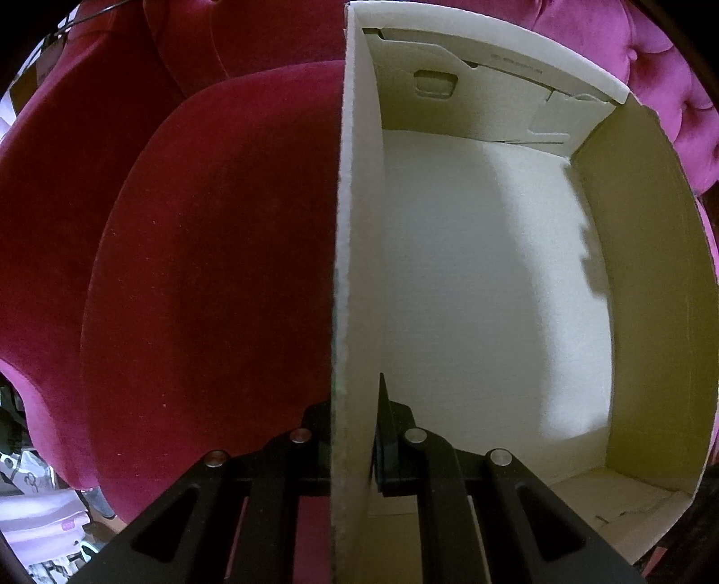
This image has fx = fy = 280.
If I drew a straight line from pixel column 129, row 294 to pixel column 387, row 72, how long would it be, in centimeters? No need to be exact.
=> approx 26 centimeters
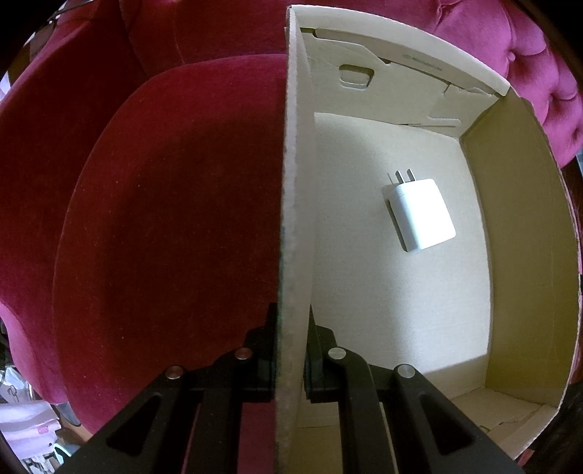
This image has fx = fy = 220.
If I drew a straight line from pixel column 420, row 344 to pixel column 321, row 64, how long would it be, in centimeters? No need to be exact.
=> approx 24 centimeters
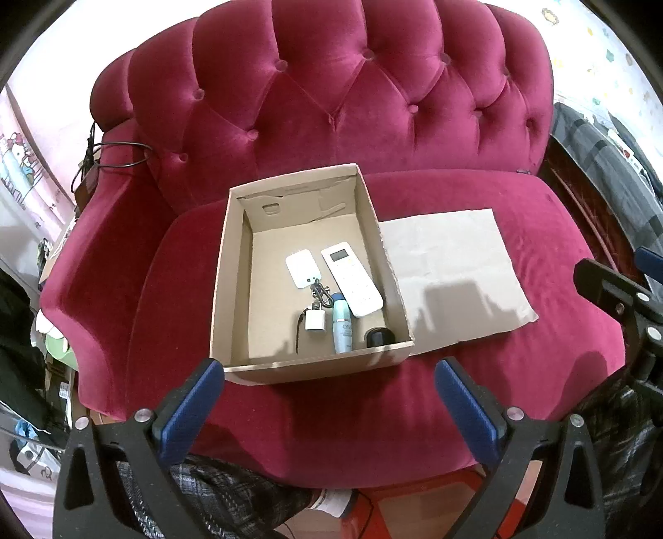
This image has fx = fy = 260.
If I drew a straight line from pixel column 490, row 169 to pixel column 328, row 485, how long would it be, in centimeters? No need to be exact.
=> approx 77 centimeters
